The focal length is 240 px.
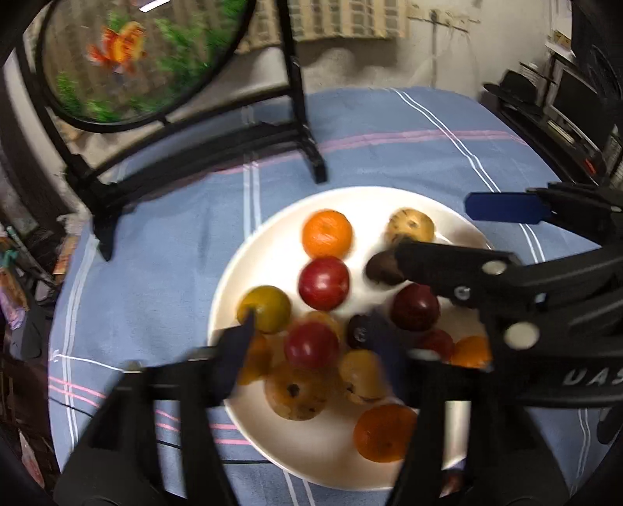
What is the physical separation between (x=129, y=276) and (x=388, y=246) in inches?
11.93

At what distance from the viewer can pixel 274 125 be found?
0.286m

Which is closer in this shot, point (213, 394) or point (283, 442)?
point (213, 394)

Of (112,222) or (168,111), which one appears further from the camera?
(112,222)

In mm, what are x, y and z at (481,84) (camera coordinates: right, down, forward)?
(857, -819, 760)

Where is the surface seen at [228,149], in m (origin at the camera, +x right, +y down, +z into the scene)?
(-0.113, -0.132, 0.293)

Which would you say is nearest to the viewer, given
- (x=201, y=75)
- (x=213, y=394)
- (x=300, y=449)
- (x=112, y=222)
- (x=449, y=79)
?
(x=213, y=394)

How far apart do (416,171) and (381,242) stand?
0.122m

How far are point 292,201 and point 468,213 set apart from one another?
197mm

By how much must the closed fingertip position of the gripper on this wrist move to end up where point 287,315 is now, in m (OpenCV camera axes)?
(-0.017, 0.016, 0.040)

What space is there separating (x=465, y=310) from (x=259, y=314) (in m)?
0.172

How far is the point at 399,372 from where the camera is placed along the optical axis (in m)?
0.074

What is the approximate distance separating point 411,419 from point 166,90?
0.382 meters

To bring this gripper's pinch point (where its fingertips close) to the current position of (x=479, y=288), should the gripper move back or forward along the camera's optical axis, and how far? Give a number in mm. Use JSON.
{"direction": "back", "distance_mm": 72}

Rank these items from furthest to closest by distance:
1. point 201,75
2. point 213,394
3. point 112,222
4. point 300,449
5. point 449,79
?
point 449,79 > point 112,222 > point 201,75 > point 300,449 > point 213,394

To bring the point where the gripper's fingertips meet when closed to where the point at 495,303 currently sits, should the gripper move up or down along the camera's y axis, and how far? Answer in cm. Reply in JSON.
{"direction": "up", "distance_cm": 1.9}

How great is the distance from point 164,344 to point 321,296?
0.531 feet

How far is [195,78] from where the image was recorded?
0.201 metres

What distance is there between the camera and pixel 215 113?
0.244 metres

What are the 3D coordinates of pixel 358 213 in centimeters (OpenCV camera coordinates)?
(4.6, -3.2, 22.8)

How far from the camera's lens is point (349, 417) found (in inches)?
5.56

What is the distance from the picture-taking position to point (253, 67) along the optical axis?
69.2cm

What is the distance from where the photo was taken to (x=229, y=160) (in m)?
0.306

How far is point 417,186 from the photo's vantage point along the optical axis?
258 millimetres

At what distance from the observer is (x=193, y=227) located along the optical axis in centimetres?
26.5

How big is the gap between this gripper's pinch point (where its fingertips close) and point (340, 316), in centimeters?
6.6

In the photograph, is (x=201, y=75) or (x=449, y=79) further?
(x=449, y=79)
